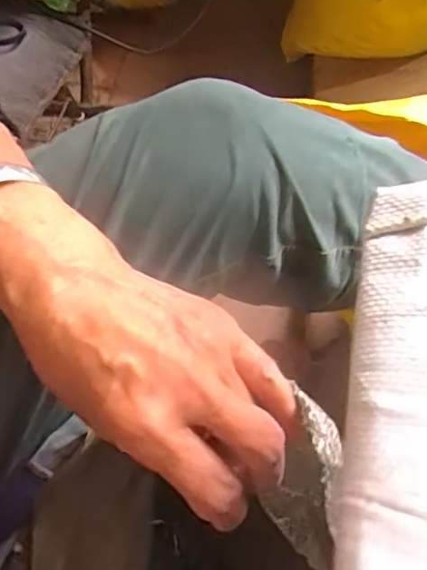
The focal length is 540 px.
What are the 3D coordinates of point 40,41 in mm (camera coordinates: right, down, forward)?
(-229, -324, 708)

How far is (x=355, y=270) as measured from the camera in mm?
362

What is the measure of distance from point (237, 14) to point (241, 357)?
0.857 m

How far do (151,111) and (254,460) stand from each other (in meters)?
0.193

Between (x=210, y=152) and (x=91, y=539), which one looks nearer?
(x=210, y=152)

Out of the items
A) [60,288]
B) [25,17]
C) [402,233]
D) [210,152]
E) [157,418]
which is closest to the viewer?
[402,233]

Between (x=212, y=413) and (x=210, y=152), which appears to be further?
(x=210, y=152)

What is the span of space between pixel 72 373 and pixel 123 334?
0.027 m

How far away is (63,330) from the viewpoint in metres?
0.240

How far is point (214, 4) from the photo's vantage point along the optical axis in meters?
0.951

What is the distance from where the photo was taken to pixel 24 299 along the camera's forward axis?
0.248 m

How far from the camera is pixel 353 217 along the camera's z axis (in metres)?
0.341

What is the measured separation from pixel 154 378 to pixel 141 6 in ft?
3.246

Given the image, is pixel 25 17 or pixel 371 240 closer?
pixel 371 240

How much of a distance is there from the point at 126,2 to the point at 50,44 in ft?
1.257

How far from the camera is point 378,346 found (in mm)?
160

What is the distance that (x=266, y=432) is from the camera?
0.230 m

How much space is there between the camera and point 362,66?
86.6cm

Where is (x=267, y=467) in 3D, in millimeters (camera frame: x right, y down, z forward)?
(23, 74, 234)

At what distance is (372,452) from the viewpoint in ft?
0.490

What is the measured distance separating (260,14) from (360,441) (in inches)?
34.57

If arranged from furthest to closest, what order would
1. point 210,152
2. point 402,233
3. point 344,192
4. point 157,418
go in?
point 344,192, point 210,152, point 157,418, point 402,233

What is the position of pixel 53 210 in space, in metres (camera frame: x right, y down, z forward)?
(-0.078, -0.038, 0.272)
